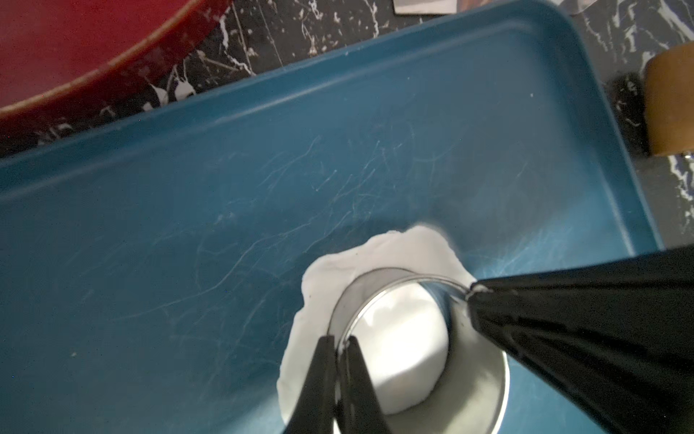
pixel (201, 113) distance from lens: 11.8 cm
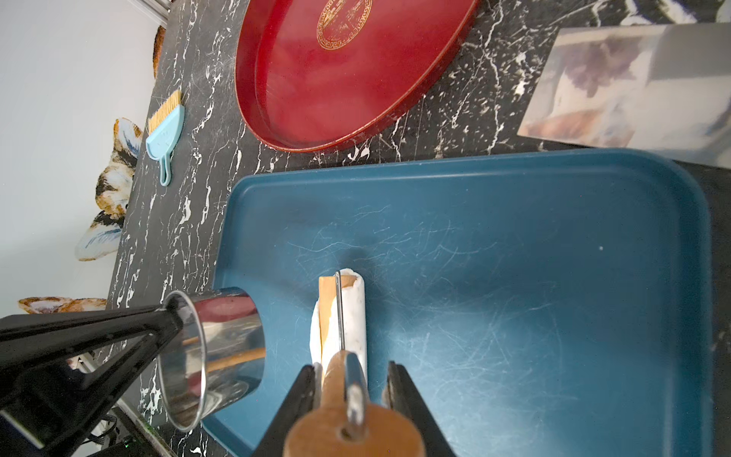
pixel (398, 379) distance from lens: 8.0 cm
